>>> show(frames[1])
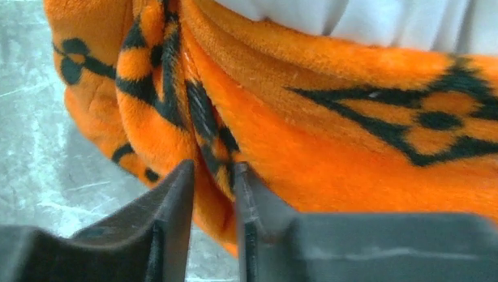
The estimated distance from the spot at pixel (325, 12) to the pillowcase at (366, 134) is 4.3 centimetres.
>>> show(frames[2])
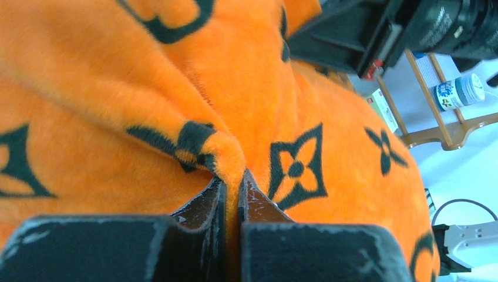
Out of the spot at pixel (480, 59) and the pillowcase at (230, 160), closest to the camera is the pillowcase at (230, 160).
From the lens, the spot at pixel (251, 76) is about 15.8 centimetres away.
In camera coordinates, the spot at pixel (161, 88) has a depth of 13.0 centimetres.
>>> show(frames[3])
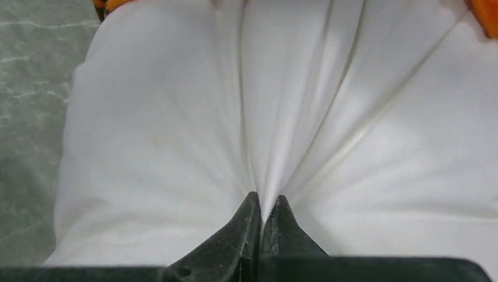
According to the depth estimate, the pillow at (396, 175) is 15.1 centimetres from the camera.
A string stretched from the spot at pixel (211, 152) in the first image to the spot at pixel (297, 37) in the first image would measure 5.9 centimetres.
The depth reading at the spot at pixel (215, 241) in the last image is 9.4 centimetres.
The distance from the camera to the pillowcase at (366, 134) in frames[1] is 12.0 centimetres.
